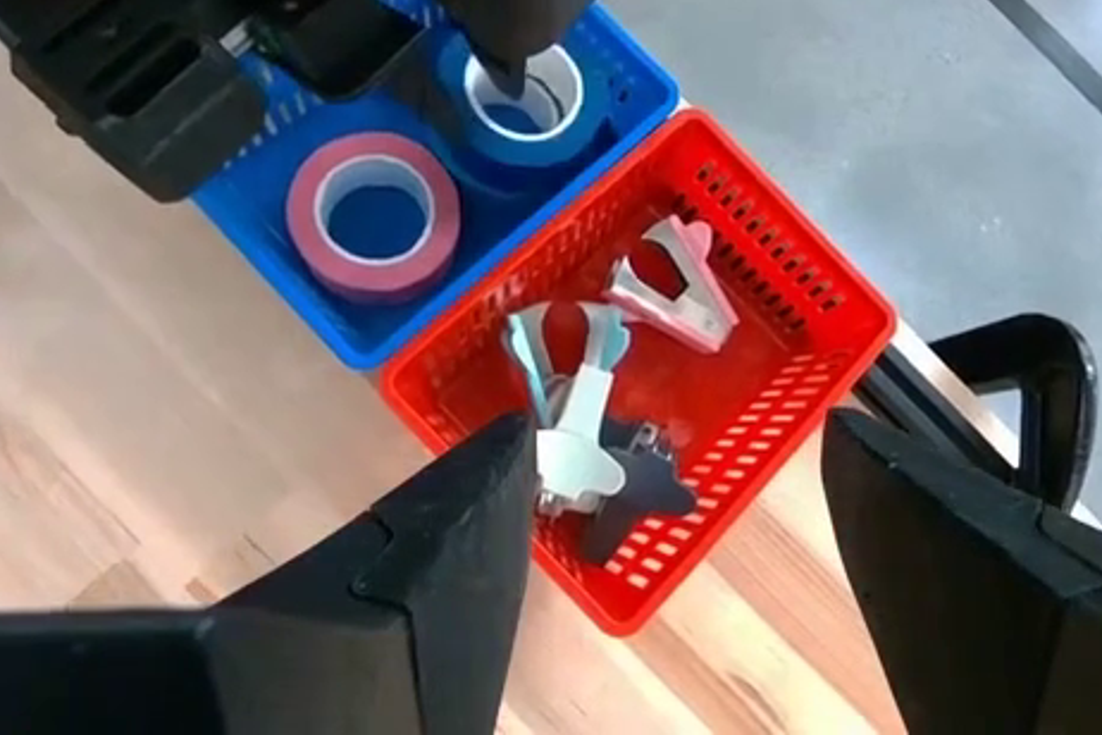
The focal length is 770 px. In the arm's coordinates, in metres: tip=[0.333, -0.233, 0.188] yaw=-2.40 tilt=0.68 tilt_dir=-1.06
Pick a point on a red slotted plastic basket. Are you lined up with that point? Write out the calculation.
Red slotted plastic basket: pixel (797, 354)
Spot straight below the gripper: (569, 500)
Offset right in the image ~ 0.099 m
Offset up in the image ~ 0.064 m
Image right, in the arm's axes = (cos(yaw), sin(yaw)) = (cos(-2.40), sin(-2.40)) = (-0.737, -0.675)
Image up, in the arm's axes = (-sin(yaw), cos(yaw)) = (0.675, -0.737)
Move = offset right * image right + offset up * image up = 0.099 * (-0.737, -0.675) + 0.064 * (0.675, -0.737) = (-0.030, -0.114) m
New position = tip + move = (0.333, -0.233) + (-0.030, -0.114) = (0.303, -0.347) m
Distance to move = sqrt((-0.030)**2 + (-0.114)**2) = 0.118 m
Lined up (within 0.02 m)? 0.118 >= 0.02, so no
